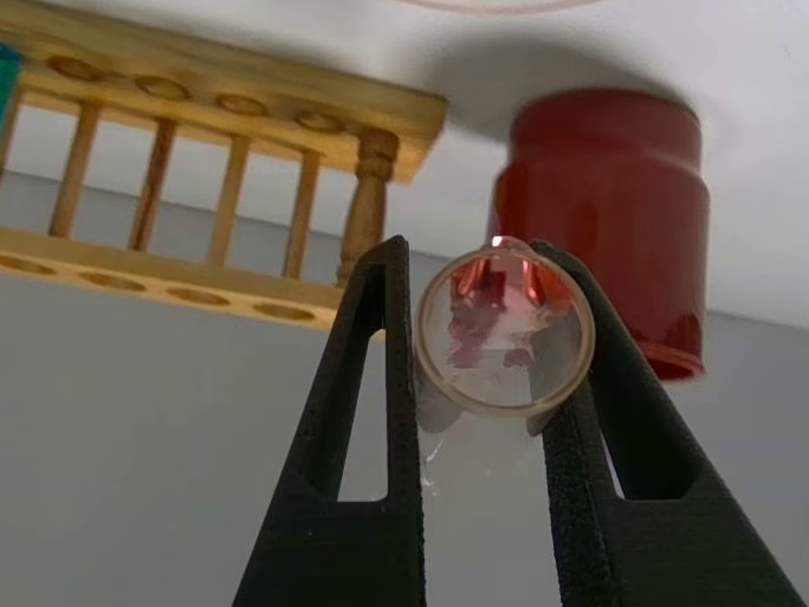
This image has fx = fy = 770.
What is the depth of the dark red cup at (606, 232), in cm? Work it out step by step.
Real size ≈ 7.3 cm
Edge pixels: (490, 228), (707, 237)
Apparent size = sqrt((707 - 490)^2 + (237 - 228)^2) = 217 px
Distance = focal length * real size / apparent size = 770 * 7.3 / 217 = 25.9 cm
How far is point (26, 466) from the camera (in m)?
0.416
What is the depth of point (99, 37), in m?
0.252
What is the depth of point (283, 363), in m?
0.460
